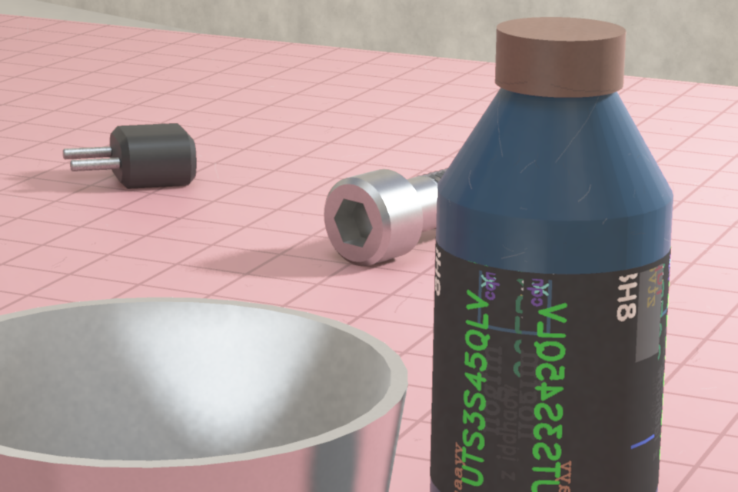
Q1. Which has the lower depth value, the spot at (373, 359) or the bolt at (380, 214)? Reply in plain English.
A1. That's the spot at (373, 359).

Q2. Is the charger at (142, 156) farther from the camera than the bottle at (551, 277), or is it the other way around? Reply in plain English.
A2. I think the charger.

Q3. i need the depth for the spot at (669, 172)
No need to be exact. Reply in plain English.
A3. It's roughly 92cm from the lens.

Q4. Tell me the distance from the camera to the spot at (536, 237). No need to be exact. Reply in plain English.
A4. 52cm, roughly.

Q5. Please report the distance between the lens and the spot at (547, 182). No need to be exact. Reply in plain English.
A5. I'd estimate 52cm.

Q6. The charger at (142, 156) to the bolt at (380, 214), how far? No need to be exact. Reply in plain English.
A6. Approximately 14cm.

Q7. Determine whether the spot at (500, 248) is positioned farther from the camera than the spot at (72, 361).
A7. Yes.

